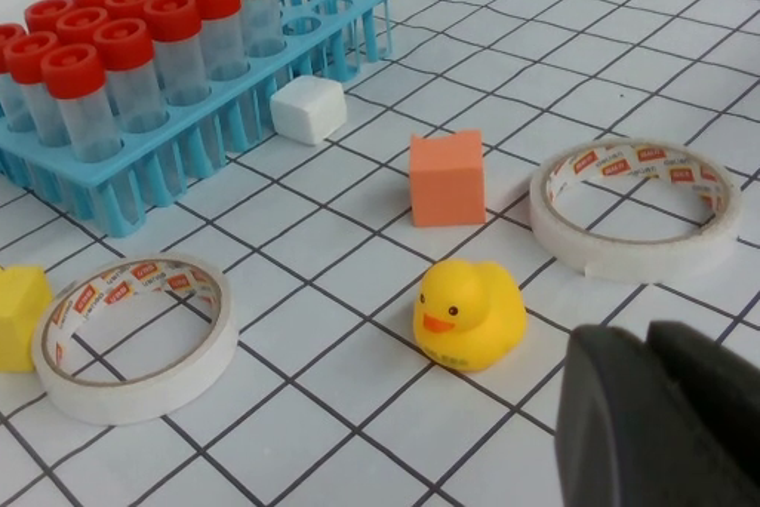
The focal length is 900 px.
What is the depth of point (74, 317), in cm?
44.3
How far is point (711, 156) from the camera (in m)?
0.500
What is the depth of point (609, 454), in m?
0.094
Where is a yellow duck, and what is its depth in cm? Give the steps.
Location: (467, 315)
Edges: (412, 316), (526, 316)
Size in pixels = 526 - 412 = 114 px
True size ≈ 5.1 cm
Depth = focal length * true size / size in pixels = 900 * 5.1 / 114 = 40.3 cm
